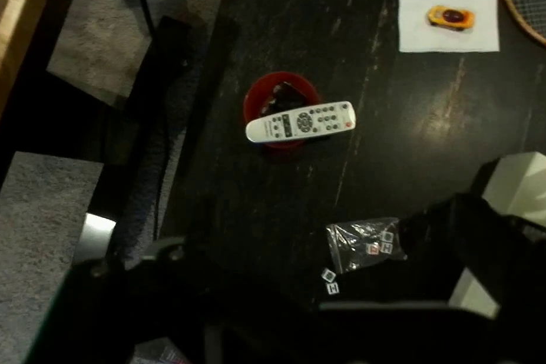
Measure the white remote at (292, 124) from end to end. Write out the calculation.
True span ≈ 16.0 cm
Endpoints: (246, 134), (354, 113)
Span in the image = sqrt((354 - 246)^2 + (134 - 113)^2) = 110 px
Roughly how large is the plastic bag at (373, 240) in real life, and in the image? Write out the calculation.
True span ≈ 11.4 cm
Endpoints: (330, 250), (398, 235)
Span in the image = sqrt((398 - 330)^2 + (250 - 235)^2) = 70 px
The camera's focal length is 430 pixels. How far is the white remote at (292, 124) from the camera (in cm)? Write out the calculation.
Depth = focal length * true span / span in the image = 430 * 16.0 / 110 = 62.5 cm
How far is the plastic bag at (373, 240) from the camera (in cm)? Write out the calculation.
Depth = focal length * true span / span in the image = 430 * 11.4 / 70 = 70.0 cm
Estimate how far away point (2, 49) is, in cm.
39.3
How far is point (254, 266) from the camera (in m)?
0.702
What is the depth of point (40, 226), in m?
1.099
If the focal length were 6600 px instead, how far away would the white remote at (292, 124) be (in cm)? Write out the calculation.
Depth = focal length * true span / span in the image = 6600 * 16.0 / 110 = 960.0 cm
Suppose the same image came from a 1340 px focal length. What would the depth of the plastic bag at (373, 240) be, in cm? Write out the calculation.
Depth = focal length * true span / span in the image = 1340 * 11.4 / 70 = 218.2 cm
